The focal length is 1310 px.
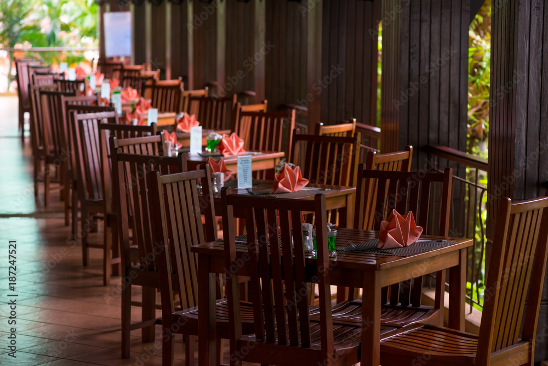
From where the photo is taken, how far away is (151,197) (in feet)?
17.4

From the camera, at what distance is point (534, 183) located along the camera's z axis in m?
5.63

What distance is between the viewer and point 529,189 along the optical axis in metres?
5.63

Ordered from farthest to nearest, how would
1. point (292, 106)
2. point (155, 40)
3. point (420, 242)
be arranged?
point (155, 40) > point (292, 106) > point (420, 242)

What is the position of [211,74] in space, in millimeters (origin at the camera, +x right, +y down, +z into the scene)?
(-927, -1604, 19394)

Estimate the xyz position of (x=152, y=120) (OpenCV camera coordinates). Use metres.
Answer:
(-0.96, -0.49, 10.33)

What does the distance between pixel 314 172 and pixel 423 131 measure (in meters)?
0.76

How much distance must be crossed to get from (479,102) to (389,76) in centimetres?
701

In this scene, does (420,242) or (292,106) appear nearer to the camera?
(420,242)

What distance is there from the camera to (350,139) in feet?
23.8

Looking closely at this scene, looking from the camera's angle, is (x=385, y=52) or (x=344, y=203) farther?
(x=385, y=52)

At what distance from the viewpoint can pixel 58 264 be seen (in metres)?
9.14

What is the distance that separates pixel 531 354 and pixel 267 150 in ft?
16.9

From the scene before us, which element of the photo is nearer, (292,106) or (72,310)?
(72,310)

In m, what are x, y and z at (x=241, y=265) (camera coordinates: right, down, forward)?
(-0.10, 0.27, 4.28)

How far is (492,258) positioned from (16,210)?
860cm

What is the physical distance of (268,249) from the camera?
4.13 m

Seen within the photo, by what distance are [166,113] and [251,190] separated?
645cm

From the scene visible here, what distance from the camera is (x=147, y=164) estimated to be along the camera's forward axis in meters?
5.88

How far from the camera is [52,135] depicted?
1157cm

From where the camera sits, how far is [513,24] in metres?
5.61

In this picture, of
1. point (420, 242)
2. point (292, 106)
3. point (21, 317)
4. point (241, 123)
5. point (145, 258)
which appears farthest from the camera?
point (292, 106)

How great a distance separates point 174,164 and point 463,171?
8.98 ft
